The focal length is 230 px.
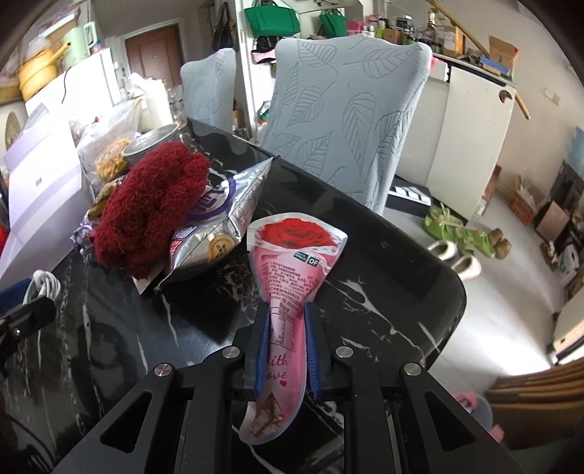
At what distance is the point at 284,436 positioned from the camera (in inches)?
3.35

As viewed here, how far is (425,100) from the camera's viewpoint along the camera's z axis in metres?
0.904

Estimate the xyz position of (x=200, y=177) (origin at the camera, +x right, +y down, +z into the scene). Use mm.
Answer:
(-55, -45, 129)

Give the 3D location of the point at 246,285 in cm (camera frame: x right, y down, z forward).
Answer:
(-2.8, 2.4, 14.9)

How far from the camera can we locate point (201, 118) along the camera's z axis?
25.05 inches

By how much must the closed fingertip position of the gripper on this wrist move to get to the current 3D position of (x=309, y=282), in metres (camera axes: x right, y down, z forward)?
(0.012, -0.017, 0.002)

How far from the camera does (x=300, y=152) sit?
1.665ft

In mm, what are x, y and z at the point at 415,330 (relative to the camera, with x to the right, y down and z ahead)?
(80, 51, 117)

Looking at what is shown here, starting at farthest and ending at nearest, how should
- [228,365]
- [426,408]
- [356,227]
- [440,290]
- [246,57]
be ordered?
[246,57] → [356,227] → [440,290] → [228,365] → [426,408]

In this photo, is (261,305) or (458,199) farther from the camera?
(458,199)

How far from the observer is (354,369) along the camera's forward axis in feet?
0.215

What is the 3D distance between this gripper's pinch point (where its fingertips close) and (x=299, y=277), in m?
0.021

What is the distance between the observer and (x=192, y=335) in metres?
0.125

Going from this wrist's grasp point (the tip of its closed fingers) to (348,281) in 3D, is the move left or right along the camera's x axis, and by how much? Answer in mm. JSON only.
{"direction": "right", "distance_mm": 40}

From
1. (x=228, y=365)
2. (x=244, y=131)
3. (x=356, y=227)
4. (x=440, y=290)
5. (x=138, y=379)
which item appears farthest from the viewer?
(x=244, y=131)

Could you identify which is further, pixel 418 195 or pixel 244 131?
pixel 244 131

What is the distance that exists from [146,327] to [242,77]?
211.0 cm

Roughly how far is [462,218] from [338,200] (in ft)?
4.908

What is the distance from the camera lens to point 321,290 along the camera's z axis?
14.2cm

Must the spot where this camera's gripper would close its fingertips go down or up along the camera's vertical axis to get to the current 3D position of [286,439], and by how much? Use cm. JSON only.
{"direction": "down", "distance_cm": 6.0}

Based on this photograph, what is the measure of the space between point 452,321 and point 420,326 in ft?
0.091

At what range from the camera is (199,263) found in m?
0.118

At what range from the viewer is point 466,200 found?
1.076 metres

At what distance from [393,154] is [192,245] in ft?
1.275

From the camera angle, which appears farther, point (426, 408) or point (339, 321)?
point (339, 321)

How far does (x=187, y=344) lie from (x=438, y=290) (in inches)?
6.87

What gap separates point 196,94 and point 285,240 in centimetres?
83.3
